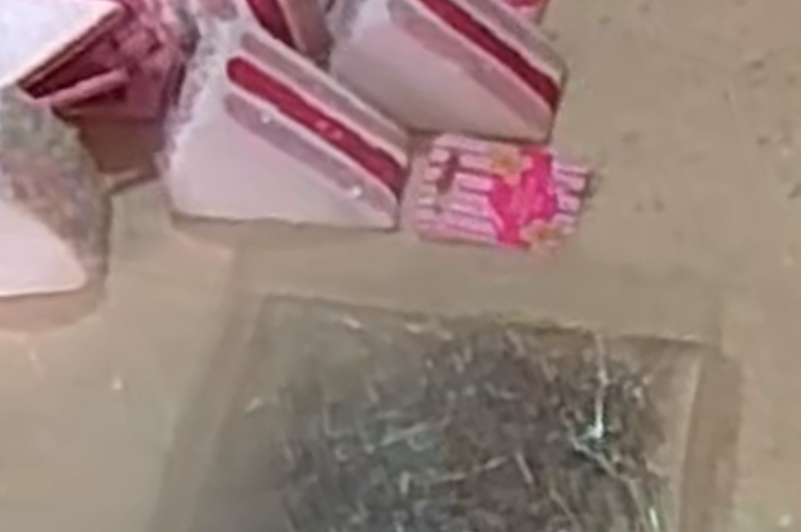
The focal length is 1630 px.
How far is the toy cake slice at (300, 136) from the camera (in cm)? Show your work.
Edges: (164, 141), (409, 141)
True span ≈ 9.3 cm
Span in pixels = 409 − 164 = 245 px
Distance from the camera = focal length × true span / span in pixels = 1630 × 9.3 / 245 = 61.9 cm
